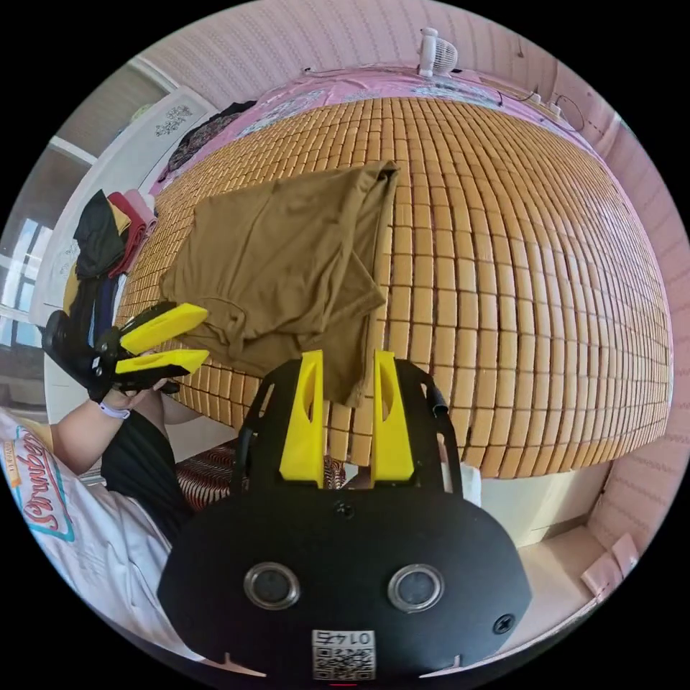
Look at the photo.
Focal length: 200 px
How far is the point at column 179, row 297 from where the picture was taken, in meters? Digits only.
0.277
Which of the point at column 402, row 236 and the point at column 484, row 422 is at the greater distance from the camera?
point at column 402, row 236
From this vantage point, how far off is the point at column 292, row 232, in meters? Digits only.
0.227
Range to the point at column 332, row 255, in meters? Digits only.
0.208
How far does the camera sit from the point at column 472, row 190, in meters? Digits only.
0.175
